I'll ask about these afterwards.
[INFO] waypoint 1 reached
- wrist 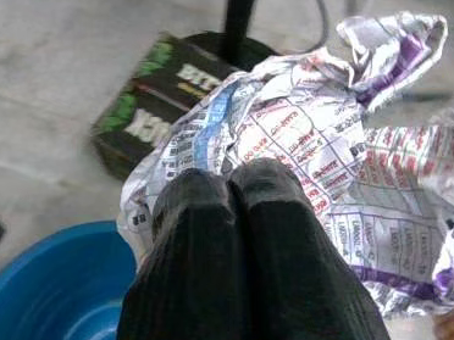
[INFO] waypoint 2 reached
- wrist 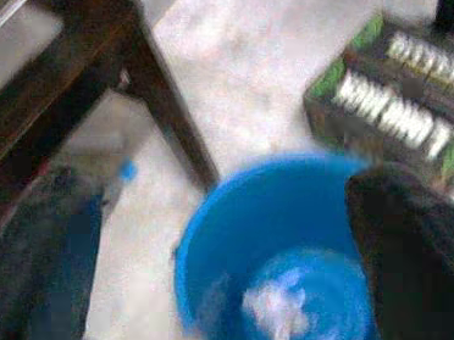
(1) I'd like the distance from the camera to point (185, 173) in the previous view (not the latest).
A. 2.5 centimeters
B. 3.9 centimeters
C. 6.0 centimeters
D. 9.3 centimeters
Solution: D
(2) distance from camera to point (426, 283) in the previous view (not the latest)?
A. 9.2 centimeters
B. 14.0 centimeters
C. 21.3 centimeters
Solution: B
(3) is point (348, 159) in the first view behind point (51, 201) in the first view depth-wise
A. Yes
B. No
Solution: B
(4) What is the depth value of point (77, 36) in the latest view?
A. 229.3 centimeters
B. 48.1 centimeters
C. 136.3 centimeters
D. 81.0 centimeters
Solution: B
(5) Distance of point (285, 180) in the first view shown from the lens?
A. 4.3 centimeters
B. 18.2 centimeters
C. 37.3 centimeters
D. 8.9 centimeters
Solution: D
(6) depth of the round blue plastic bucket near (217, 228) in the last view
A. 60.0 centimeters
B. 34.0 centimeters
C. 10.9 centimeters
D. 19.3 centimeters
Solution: A
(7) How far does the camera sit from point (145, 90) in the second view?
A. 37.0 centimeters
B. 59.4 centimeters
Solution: B
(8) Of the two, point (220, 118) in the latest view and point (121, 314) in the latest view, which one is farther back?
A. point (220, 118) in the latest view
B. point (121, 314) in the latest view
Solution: A
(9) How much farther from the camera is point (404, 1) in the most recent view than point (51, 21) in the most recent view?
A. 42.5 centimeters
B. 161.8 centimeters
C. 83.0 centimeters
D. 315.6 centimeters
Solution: A
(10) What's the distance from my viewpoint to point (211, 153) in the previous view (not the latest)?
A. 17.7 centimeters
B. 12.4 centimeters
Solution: B
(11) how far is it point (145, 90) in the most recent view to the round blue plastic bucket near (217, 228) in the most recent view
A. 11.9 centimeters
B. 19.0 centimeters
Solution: B
